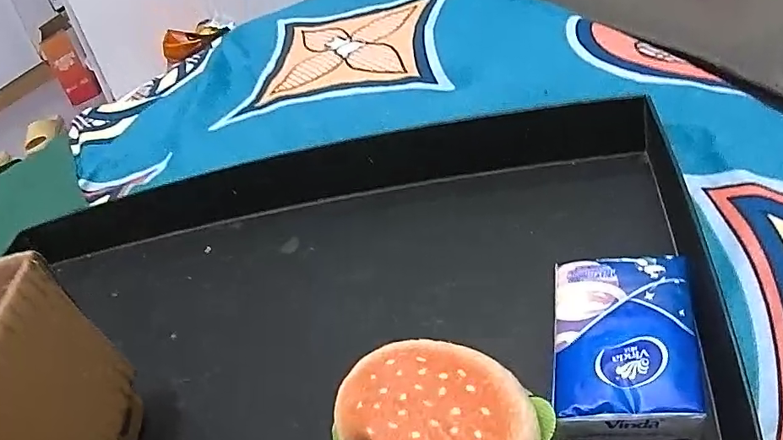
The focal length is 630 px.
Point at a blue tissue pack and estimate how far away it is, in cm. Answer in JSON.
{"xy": [630, 379], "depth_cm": 20.4}
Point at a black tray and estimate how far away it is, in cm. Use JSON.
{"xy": [240, 287], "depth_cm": 31.0}
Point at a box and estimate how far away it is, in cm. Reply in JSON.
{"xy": [43, 413], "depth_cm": 18.9}
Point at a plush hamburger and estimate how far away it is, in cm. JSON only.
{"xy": [456, 432], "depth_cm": 13.5}
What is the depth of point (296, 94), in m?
0.45
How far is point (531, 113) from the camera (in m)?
0.30
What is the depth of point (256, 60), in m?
0.51
